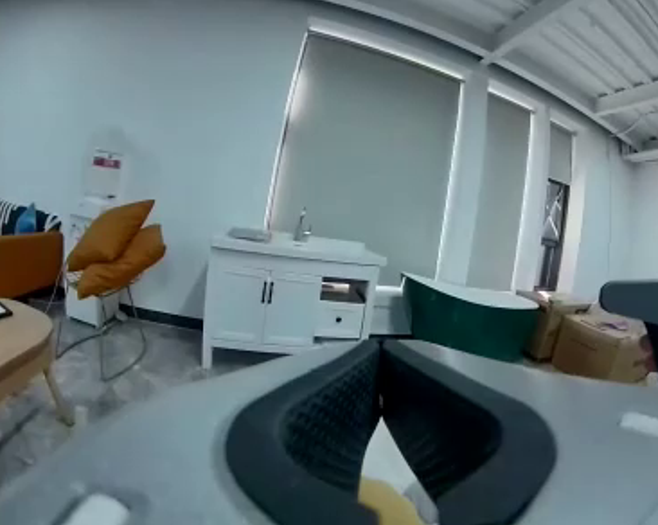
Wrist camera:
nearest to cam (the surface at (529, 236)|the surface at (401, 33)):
The surface at (401, 33)
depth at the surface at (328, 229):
2.00 metres
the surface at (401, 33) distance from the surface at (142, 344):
2.90 metres
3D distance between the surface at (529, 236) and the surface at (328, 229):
1.93 metres
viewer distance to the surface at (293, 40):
1.62 metres
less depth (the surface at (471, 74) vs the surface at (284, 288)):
The surface at (284, 288)
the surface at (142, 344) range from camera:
1.59 metres
